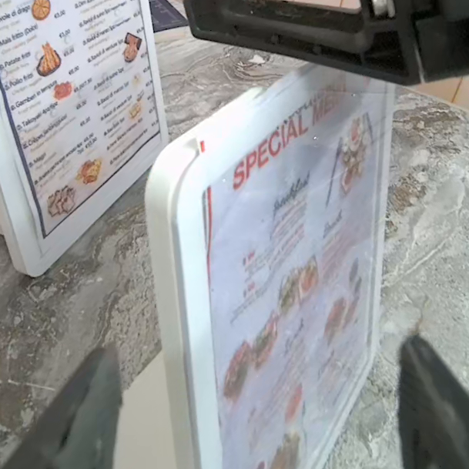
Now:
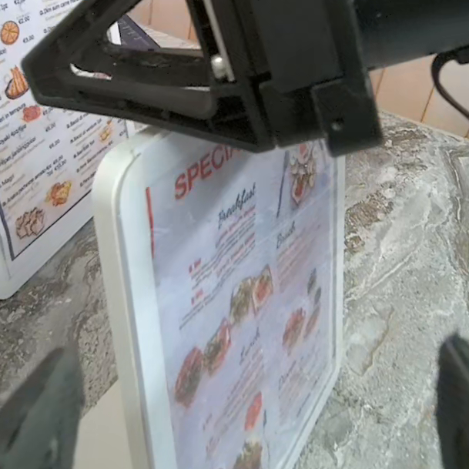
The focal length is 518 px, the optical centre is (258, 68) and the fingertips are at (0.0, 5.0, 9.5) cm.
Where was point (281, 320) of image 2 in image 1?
[324, 311]
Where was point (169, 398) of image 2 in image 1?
[217, 391]
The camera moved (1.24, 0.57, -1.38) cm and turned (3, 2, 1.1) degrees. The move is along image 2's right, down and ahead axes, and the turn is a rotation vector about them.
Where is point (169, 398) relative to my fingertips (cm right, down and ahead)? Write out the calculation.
Same point in image 1: (217, 391)
Lens distortion: small
With the camera's turn undone = (217, 391) rotated by (-3, -2, -1.1) degrees = (204, 432)
Parallax in x = 204 - 169 = 35 px
Pixels from centre = 204 - 258 = -54 px
Depth = (focal length · move right - pixels from centre · move ahead) / parallax = (518 · 1.24 - (-54) · (-1.38)) / 35 = (642.32 - 74.52) / 35 = 567.8 / 35 = 16.2 cm
Right of the camera ≈ -2.8 cm
Down from the camera ≈ 9.7 cm
Offset = (right, down, depth) - fingertips = (-2.8, 9.7, 16.2) - (0.0, 5.0, 9.5) = (-2.8, 4.7, 6.7) cm
Between the fingers? no
